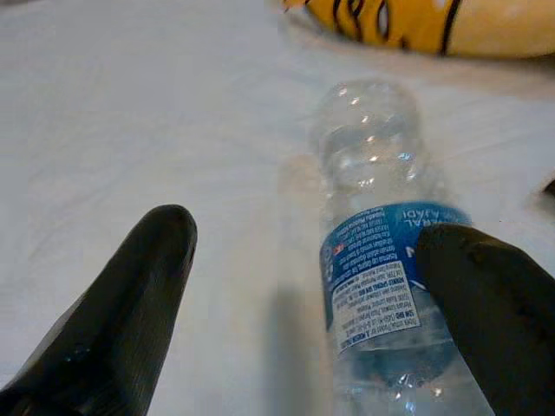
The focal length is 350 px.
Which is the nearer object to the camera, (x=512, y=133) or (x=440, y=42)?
(x=512, y=133)

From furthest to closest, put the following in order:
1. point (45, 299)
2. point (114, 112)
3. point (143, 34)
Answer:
point (143, 34) → point (114, 112) → point (45, 299)

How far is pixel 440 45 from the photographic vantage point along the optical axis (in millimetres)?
238

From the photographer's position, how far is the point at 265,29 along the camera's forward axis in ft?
1.193

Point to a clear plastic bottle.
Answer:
[381,251]

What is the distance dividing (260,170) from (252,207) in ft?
0.102

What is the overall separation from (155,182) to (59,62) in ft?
1.086

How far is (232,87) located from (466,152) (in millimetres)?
200

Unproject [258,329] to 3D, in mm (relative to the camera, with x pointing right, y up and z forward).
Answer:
(-9, -60, 171)

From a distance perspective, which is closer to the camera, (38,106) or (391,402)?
(391,402)

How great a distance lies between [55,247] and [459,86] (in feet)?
0.961

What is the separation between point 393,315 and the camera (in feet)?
0.341

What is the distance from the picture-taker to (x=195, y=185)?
9.69 inches

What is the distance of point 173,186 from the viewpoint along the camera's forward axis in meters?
0.252

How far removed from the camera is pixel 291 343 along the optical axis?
0.163 meters

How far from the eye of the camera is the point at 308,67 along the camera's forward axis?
29.9 cm

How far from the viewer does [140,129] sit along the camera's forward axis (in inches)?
12.24

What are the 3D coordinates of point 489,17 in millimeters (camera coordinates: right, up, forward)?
(130, 114, 215)
